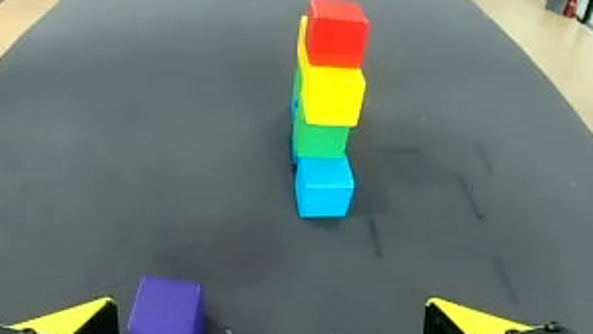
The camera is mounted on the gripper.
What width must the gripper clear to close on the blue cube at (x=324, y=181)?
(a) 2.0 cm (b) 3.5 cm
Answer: b
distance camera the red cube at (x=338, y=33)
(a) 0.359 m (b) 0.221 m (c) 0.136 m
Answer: b
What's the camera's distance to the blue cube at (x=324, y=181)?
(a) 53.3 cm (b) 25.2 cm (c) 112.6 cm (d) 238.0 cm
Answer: b
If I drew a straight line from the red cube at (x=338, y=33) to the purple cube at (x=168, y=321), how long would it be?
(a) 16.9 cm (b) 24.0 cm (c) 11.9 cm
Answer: a
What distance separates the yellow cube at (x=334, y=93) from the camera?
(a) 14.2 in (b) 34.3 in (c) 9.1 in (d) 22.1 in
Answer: c
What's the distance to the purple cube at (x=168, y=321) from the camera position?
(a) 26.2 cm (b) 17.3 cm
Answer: b
